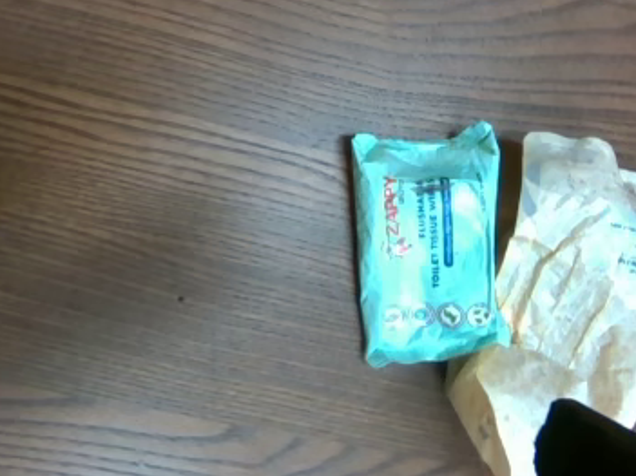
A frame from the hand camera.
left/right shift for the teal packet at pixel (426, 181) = right 9 centimetres
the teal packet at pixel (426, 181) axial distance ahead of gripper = 21 centimetres
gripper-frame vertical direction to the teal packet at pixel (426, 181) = down
